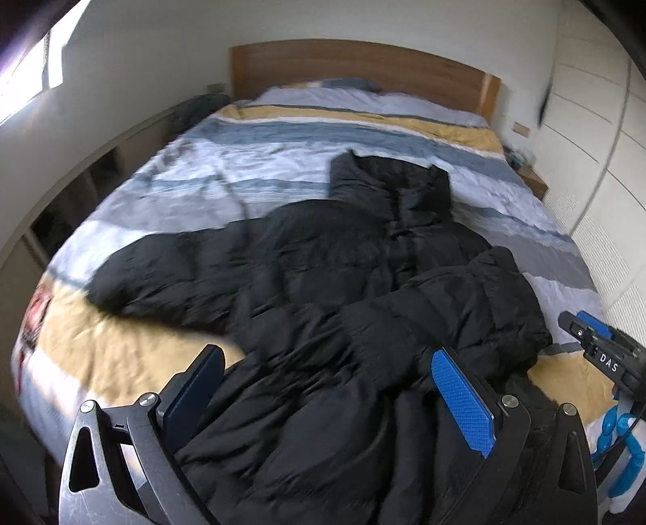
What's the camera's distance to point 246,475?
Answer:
18.0 centimetres
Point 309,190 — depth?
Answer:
61.3 centimetres
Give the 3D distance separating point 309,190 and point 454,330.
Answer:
48.9 centimetres
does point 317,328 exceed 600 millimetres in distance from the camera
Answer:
no
